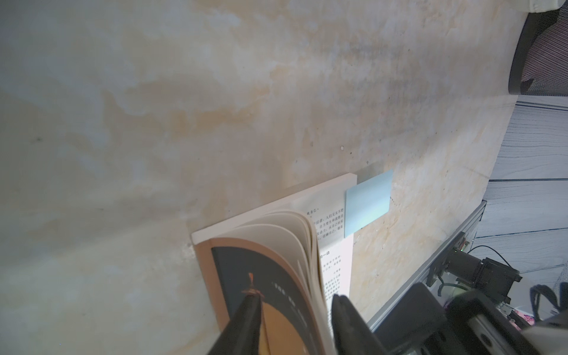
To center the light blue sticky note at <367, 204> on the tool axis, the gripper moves 90 mm to the right and 34 mm down.
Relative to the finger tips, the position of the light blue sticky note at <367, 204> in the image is higher.
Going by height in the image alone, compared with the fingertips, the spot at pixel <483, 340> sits lower.
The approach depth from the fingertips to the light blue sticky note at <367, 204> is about 129 mm.
